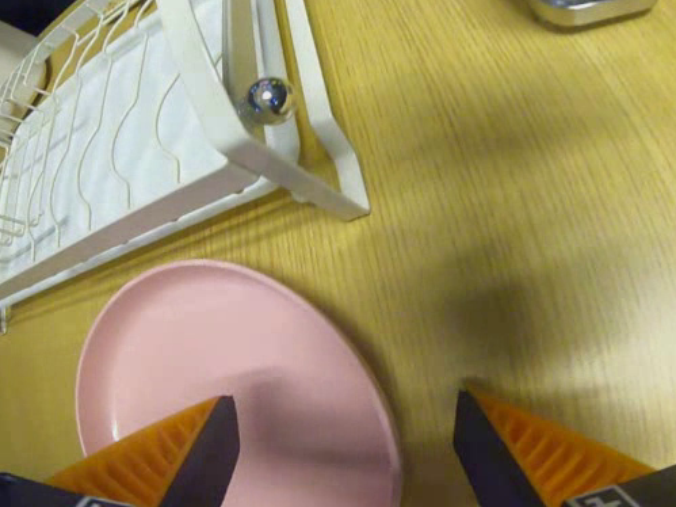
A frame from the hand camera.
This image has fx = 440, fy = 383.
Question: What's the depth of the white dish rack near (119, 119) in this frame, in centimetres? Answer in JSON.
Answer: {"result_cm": 29.7}

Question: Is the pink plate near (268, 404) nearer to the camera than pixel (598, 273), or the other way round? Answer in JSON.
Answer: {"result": "pixel (598, 273)"}

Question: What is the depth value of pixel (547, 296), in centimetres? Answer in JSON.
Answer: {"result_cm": 14.9}

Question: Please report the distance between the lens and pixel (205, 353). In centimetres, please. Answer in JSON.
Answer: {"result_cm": 20.7}

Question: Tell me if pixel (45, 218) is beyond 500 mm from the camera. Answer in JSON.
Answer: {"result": false}

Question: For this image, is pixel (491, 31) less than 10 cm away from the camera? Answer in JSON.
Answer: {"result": false}

